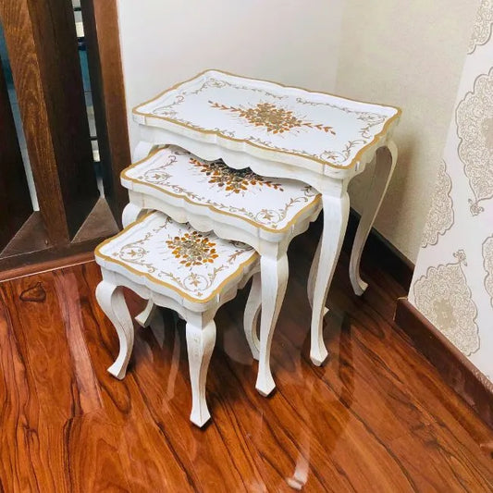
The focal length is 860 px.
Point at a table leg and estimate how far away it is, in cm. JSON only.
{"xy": [326, 267], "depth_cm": 186.8}
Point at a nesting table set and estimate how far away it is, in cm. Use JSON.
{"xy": [240, 209], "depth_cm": 175.9}
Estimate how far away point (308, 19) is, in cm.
223.7
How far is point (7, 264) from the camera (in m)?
2.278
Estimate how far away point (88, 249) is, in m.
2.358
